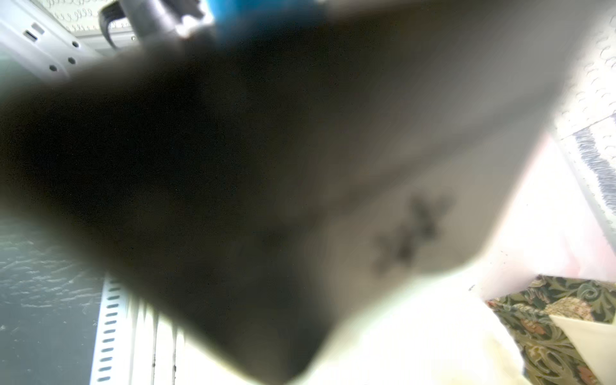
(1) Would you say the spot at (71, 364) sits under 0.2 m away from the camera?
A. No
B. Yes
Solution: A
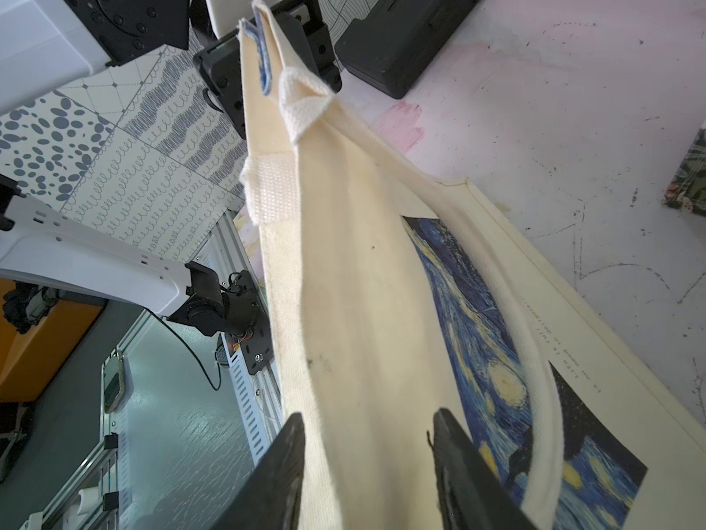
(2) Would you say the spot at (407, 508) sits under 0.2 m away from the camera?
A. No
B. Yes
Solution: B
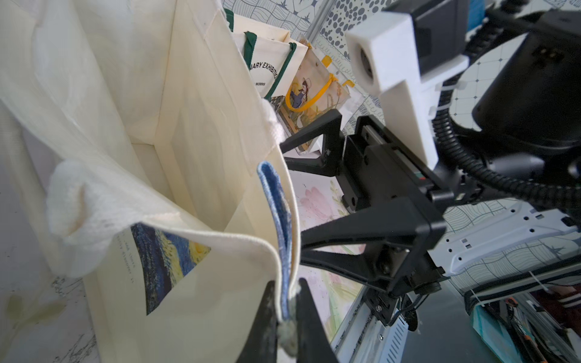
(3) Would you say the spot at (418, 175) sits under 0.2 m away from the camera?
A. Yes
B. No
Solution: A
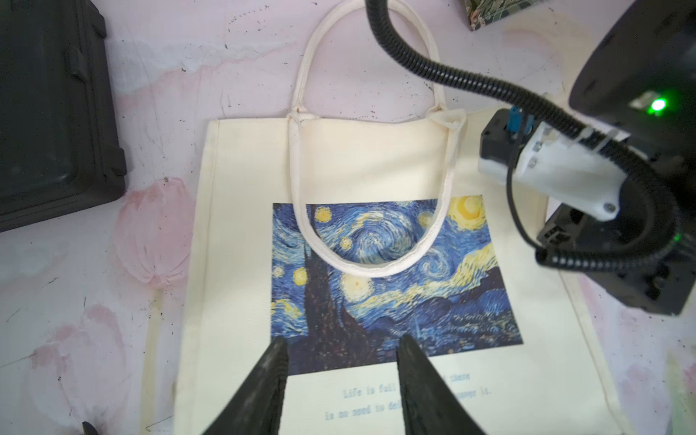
(4) Would you say the spot at (520, 276) sits under 0.1 m away from the camera?
A. Yes
B. No
Solution: B
